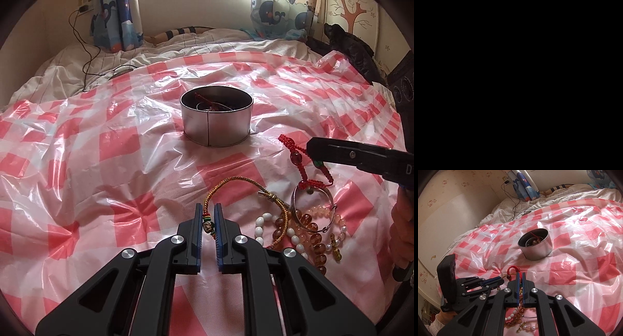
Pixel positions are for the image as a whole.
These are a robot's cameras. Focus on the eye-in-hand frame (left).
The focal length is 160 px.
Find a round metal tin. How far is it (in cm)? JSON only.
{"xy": [216, 119], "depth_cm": 17.5}
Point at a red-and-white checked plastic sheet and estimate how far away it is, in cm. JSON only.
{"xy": [103, 144], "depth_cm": 18.0}
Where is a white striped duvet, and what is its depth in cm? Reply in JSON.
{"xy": [181, 52], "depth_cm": 53.4}
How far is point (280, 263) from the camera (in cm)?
6.4
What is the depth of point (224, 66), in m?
0.38
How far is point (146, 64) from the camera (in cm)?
49.6
